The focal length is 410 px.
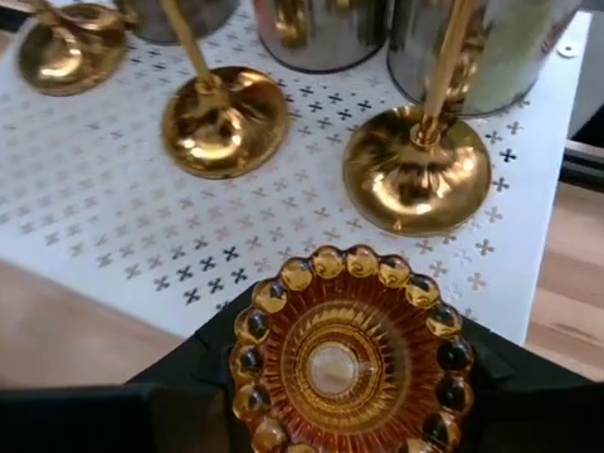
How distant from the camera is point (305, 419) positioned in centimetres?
7.0

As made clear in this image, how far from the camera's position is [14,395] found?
1.31 inches

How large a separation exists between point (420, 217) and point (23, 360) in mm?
345

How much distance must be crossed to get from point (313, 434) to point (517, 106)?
191 millimetres

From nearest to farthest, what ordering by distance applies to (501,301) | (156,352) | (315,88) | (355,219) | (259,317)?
(259,317) < (501,301) < (355,219) < (315,88) < (156,352)

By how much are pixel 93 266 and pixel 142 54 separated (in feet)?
0.42

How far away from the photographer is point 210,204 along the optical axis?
199 mm

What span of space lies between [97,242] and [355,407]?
6.60 inches

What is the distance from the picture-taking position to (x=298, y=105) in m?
0.21

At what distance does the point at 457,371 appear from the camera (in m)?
0.07

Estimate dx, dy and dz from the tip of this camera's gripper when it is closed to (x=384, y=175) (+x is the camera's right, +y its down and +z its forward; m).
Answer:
(0.028, -0.041, 0.069)

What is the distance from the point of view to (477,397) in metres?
0.06

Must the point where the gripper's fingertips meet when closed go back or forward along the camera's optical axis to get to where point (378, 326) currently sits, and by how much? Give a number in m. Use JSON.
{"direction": "back", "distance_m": 0.033}

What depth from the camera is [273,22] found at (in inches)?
7.87

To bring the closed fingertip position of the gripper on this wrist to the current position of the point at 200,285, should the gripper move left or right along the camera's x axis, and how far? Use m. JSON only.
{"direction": "left", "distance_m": 0.054}

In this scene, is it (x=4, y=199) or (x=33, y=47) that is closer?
(x=4, y=199)

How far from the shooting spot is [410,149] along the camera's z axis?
0.593 ft

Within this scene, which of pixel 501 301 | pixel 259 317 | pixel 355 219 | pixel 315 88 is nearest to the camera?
pixel 259 317

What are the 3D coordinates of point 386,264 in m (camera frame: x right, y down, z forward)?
(0.016, 0.007, 0.076)

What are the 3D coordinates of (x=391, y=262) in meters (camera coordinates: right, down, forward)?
(0.017, 0.007, 0.076)

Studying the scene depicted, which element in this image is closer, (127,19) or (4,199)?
(4,199)

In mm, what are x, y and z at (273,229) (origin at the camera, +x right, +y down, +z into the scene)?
(-13, 1, 190)

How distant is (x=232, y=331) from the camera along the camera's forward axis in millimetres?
74

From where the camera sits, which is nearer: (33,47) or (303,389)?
(303,389)

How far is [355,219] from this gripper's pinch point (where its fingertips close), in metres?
0.08

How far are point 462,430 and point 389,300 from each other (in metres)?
0.02

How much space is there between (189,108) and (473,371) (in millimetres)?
180
